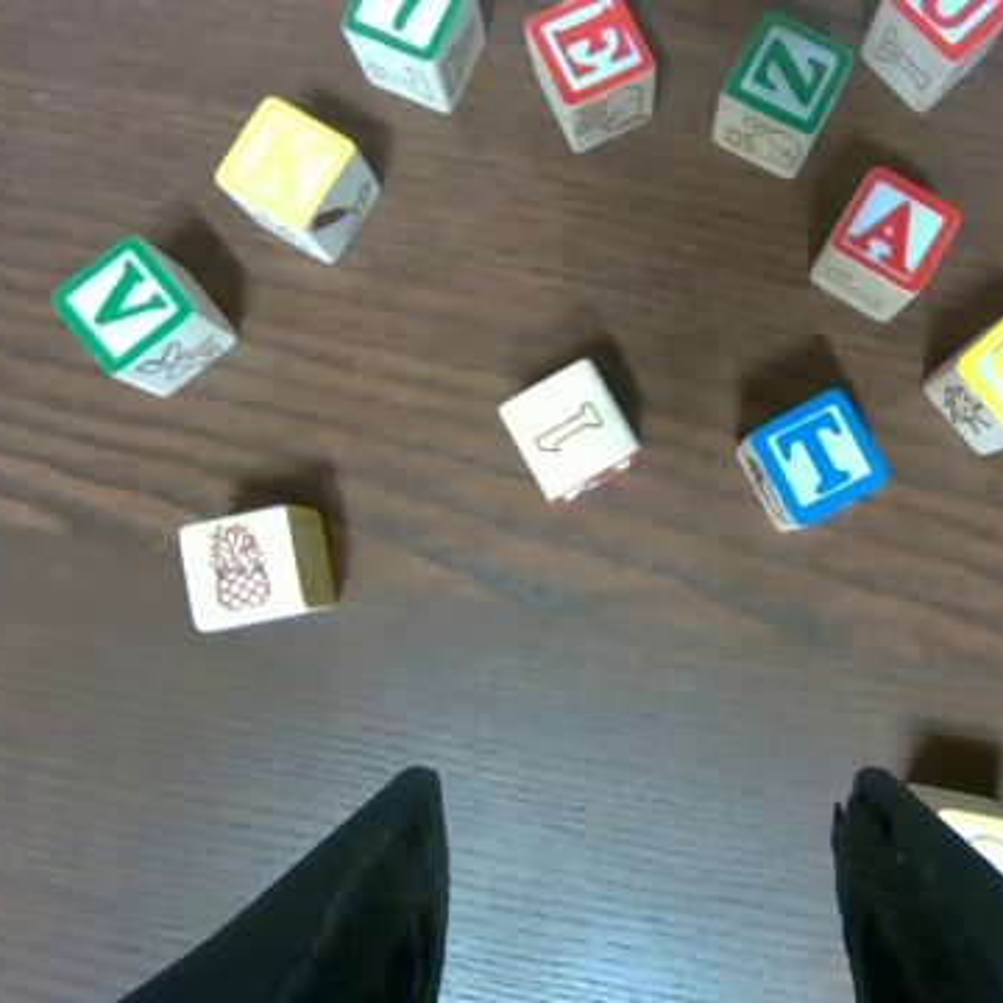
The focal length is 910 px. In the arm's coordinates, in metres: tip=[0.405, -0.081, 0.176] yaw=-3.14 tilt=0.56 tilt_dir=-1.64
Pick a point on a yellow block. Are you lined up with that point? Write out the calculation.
Yellow block: pixel (285, 162)
Where the gripper would land: (603, 677)
Error right in the picture ≈ -0.094 m
Error up in the picture ≈ 0.146 m
Picture right, in the arm's axes = (cos(yaw), sin(yaw)) = (cos(-3.14), sin(-3.14)) = (-1.000, -0.002)
Picture up, in the arm's axes = (-sin(yaw), cos(yaw)) = (0.002, -1.000)
Move = error right × picture right + error up × picture up = -0.094 × (-1.000, -0.002) + 0.146 × (0.002, -1.000) = (0.094, -0.146) m
Goal = tip + move = (0.405, -0.081) + (0.094, -0.146) = (0.499, -0.227) m
Length of the move = √(0.094² + (-0.146)²) = 0.174 m
Lined up (within 0.02 m)? 0.174 ≥ 0.02, so no
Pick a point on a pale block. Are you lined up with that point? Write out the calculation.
Pale block: pixel (254, 553)
Where the gripper would land: (603, 677)
Error right in the picture ≈ -0.097 m
Error up in the picture ≈ 0.035 m
Picture right, in the arm's axes = (cos(yaw), sin(yaw)) = (cos(-3.14), sin(-3.14)) = (-1.000, -0.002)
Picture up, in the arm's axes = (-sin(yaw), cos(yaw)) = (0.002, -1.000)
Move = error right × picture right + error up × picture up = -0.097 × (-1.000, -0.002) + 0.035 × (0.002, -1.000) = (0.097, -0.035) m
Goal = tip + move = (0.405, -0.081) + (0.097, -0.035) = (0.502, -0.116) m
Length of the move = √(0.097² + (-0.035)²) = 0.103 m
Lined up (within 0.02 m)? 0.103 ≥ 0.02, so no
